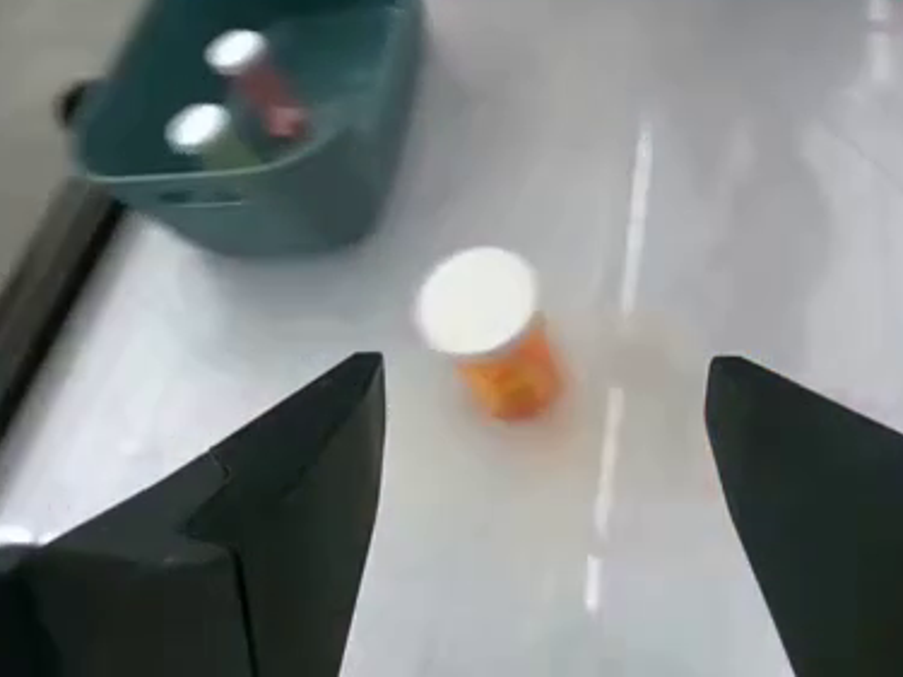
Prompt: How wide do my fingers need to spread to hold the round white cap at (x=475, y=311) in cm? A rough figure will do. Tell me briefly.
Response: About 4 centimetres.

